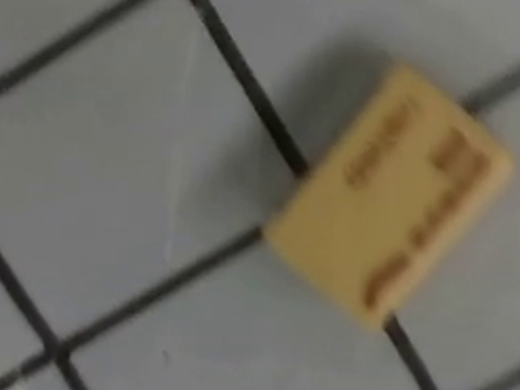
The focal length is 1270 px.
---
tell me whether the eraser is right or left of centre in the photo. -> right
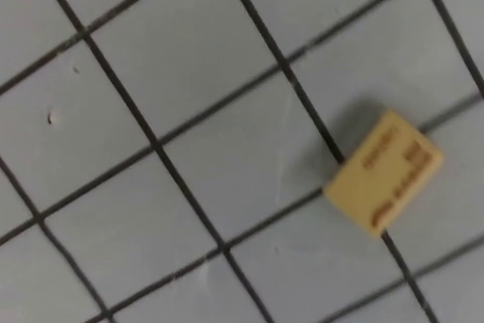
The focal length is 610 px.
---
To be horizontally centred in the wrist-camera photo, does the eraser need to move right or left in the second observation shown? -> left
